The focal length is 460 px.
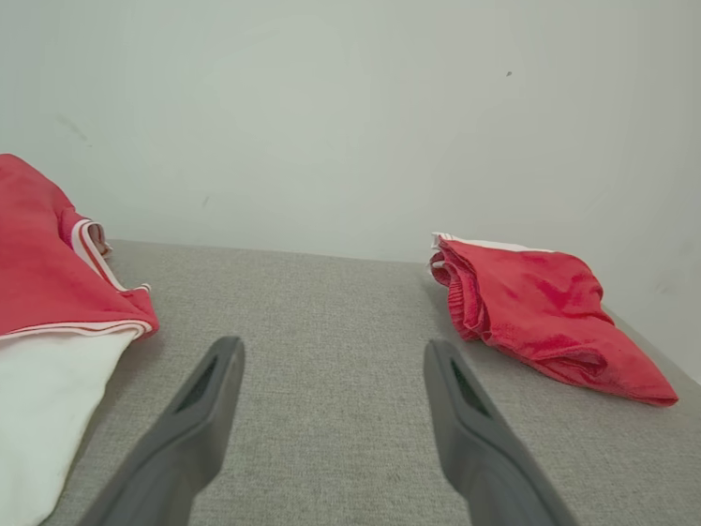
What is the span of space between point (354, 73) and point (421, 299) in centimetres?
32.0

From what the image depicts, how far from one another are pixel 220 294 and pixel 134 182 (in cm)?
34.2

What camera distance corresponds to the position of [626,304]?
0.760m

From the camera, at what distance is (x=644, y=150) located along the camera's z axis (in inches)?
25.34

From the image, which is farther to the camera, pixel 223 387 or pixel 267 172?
pixel 267 172

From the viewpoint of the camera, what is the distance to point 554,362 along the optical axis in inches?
12.21

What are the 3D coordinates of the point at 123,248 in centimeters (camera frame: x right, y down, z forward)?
(-21.0, -1.3, 41.8)

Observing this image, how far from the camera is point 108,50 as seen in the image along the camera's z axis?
0.540 meters

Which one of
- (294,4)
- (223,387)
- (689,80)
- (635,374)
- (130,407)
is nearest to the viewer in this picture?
(223,387)

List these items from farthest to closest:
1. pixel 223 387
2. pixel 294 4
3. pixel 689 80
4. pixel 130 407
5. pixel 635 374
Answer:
1. pixel 689 80
2. pixel 294 4
3. pixel 635 374
4. pixel 130 407
5. pixel 223 387

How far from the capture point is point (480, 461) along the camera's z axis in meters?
0.073

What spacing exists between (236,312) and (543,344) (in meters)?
0.212

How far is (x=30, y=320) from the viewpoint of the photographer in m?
0.242

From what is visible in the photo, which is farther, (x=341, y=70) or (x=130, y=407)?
(x=341, y=70)

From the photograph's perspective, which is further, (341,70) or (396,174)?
(396,174)

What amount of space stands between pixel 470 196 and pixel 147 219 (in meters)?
0.450

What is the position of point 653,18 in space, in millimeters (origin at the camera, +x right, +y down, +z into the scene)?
(374, -302, 575)

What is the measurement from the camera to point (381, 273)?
17.41 inches

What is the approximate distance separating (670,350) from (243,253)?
0.792 metres

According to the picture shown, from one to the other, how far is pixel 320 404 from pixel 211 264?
7.79 inches

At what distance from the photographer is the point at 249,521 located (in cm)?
19.0

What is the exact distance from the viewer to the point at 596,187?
0.660 m

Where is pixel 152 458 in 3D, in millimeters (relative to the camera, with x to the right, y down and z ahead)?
(-32, 32, 72)
